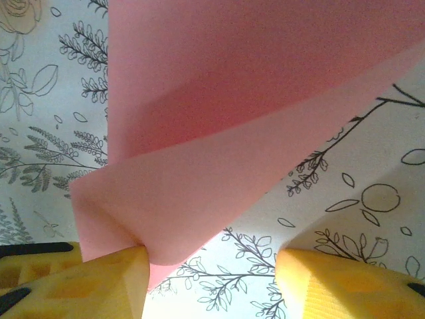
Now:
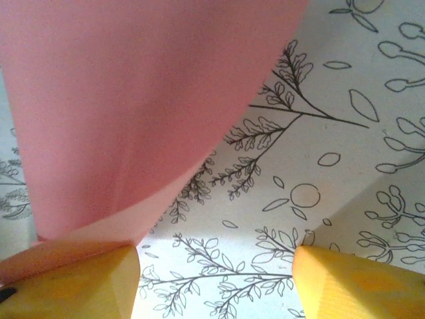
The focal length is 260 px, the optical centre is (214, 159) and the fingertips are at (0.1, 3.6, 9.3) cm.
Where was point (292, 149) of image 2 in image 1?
[369, 142]
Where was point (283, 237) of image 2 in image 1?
[348, 243]
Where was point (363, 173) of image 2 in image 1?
out of view
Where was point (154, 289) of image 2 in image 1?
[199, 281]
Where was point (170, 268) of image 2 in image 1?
[217, 262]
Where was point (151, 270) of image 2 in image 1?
[197, 262]
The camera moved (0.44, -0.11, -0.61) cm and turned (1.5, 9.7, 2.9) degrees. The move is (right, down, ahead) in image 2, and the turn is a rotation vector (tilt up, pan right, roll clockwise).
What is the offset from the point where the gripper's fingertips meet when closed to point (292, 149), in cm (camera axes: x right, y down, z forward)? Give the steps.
In image 1: (369, 142)
Lens distortion: small
With the camera's turn undone = (369, 142) rotated by (-1.5, -9.7, -2.9) degrees = (313, 144)
Parallax in x = 313 - 292 = 21 px
Pixels from centre = 313 - 214 = 99 px
Depth = (focal length * move right - pixels from centre * move ahead) / parallax = (260 * 0.44 - 99 * (-0.61)) / 21 = (114.4 - (-60.39)) / 21 = 174.79 / 21 = 8.3 cm
Right of the camera = (x - centre x) * depth / focal length = (292 - 214) * 8.3 / 260 = 2.5 cm
Down from the camera = (y - centre y) * depth / focal length = (149 - 159) * 8.3 / 260 = -0.3 cm
Offset = (right, down, depth) - fingertips = (2.5, -0.3, 8.3) - (0.1, 3.6, 9.3) = (2.4, -3.9, -1.0) cm
Would closing now pinch that exact spot? no
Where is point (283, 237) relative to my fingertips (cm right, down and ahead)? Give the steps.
In image 1: (348, 243)
Lens distortion: small
With the camera's turn undone = (348, 243) rotated by (-1.5, -9.7, -2.9) degrees = (301, 239)
Parallax in x = 301 - 283 = 18 px
Pixels from centre = 301 - 214 = 87 px
Depth = (focal length * move right - pixels from centre * move ahead) / parallax = (260 * 0.44 - 87 * (-0.61)) / 18 = (114.4 - (-53.07)) / 18 = 167.47 / 18 = 9.3 cm
Right of the camera = (x - centre x) * depth / focal length = (283 - 214) * 9.3 / 260 = 2.5 cm
Down from the camera = (y - centre y) * depth / focal length = (237 - 159) * 9.3 / 260 = 2.8 cm
Offset = (right, down, depth) - fingertips = (2.5, 2.8, 9.3) - (0.1, 3.6, 9.3) = (2.4, -0.8, 0.0) cm
Would closing now pinch that exact spot? maybe
